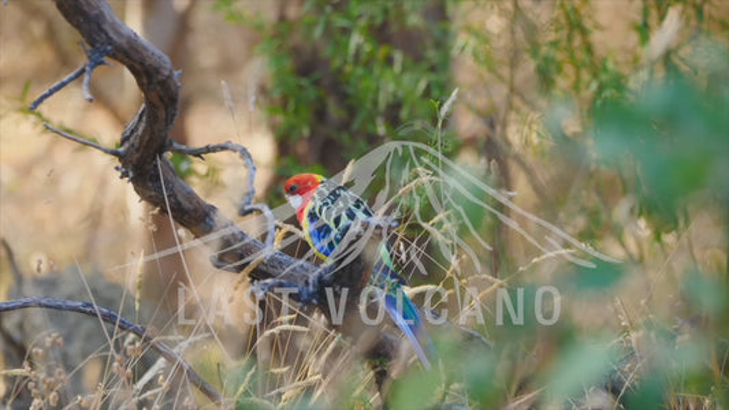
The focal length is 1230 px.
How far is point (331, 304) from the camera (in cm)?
139.5
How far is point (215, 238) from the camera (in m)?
1.529
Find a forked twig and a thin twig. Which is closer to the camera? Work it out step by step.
Forked twig: pixel (81, 70), depth ≈ 140.6 cm
Thin twig: pixel (223, 148), depth ≈ 158.0 cm
Depths: 140.6 < 158.0
Closer: forked twig
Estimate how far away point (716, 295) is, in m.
0.868
